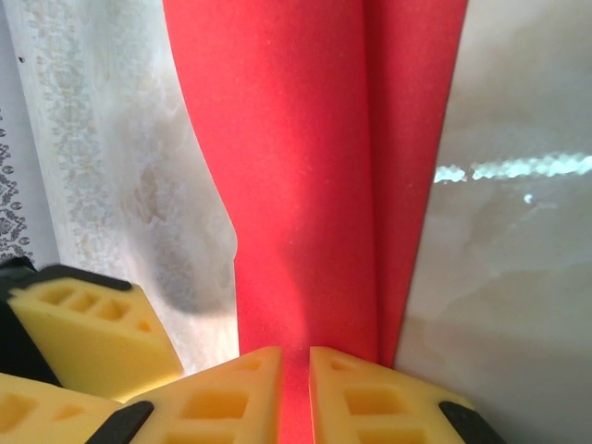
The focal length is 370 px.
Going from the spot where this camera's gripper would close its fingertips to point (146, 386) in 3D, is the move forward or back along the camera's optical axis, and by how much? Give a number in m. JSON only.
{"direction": "forward", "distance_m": 0.020}

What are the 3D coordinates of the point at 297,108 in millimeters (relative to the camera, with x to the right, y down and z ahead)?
(0, -26, 80)

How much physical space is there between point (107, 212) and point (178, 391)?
0.745 ft

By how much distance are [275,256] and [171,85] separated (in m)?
0.087

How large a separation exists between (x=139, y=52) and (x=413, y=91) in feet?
0.465

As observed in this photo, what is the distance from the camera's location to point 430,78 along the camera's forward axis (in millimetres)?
62

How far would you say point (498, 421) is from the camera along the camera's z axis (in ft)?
0.208

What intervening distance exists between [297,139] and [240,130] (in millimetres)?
23

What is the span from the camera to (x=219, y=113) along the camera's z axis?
0.341 feet

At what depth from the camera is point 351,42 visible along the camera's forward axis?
6.9 cm

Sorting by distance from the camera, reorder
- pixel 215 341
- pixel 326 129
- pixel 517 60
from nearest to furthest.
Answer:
1. pixel 517 60
2. pixel 326 129
3. pixel 215 341

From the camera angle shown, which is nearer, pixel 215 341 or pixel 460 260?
pixel 460 260

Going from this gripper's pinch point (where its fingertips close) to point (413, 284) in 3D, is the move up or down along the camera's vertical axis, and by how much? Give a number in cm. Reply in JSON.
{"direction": "up", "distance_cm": 2.4}

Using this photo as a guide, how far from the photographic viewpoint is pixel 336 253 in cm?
8.3

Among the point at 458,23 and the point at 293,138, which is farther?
the point at 293,138

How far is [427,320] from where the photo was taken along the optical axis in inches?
2.80

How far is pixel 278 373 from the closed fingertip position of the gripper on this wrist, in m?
0.016

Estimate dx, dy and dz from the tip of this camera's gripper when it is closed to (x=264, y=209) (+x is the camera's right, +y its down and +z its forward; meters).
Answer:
(-0.009, -0.040, 0.004)

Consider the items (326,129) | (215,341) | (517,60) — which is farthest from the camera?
(215,341)

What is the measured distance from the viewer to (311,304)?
91mm

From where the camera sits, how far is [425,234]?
0.224 feet

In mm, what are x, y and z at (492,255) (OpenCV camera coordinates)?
(32, 5, 60)

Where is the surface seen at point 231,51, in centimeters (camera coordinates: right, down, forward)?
(-1.7, -4.5, 9.2)

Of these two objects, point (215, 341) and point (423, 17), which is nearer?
point (423, 17)

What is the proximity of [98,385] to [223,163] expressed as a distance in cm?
8.3

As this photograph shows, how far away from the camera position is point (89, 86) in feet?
0.782

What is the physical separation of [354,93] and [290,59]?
0.017 meters
